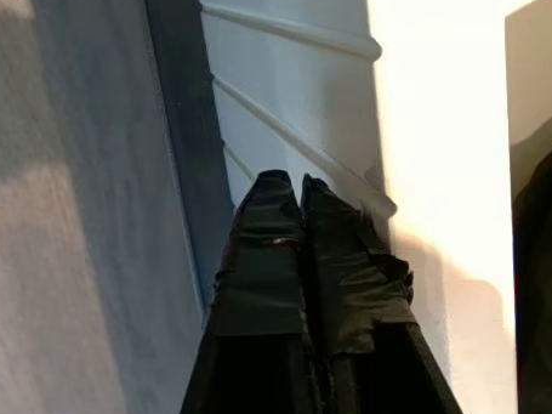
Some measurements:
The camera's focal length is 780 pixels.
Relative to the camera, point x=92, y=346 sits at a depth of 0.541 m.
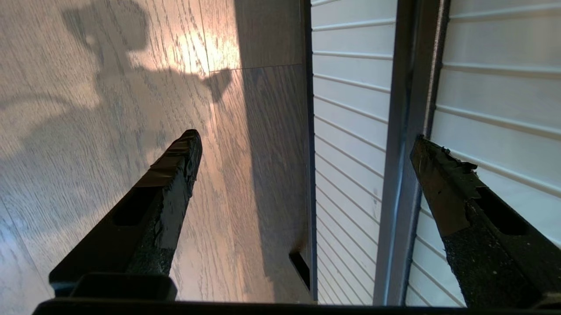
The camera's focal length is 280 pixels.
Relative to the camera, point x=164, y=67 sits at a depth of 0.338 m.
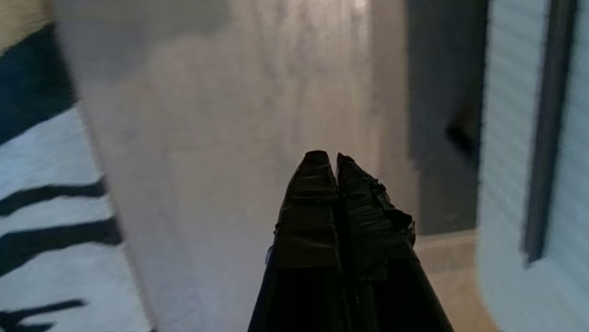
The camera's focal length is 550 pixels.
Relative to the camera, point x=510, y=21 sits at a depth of 0.499 m.
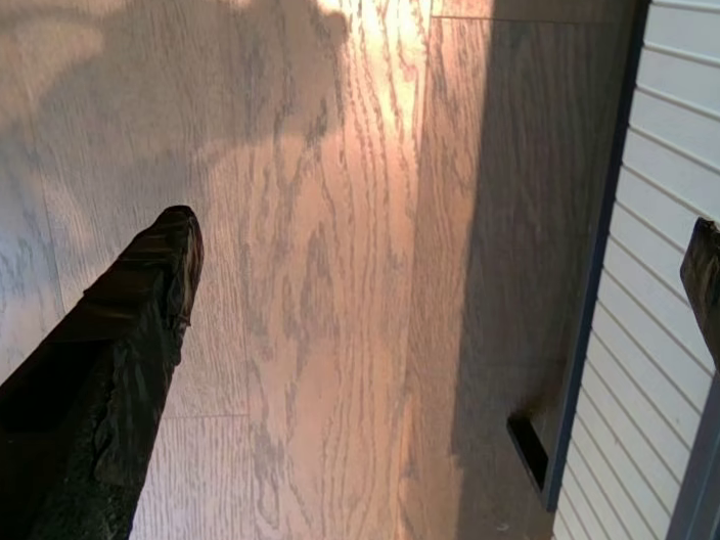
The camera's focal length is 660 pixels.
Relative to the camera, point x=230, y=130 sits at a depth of 0.446 m.
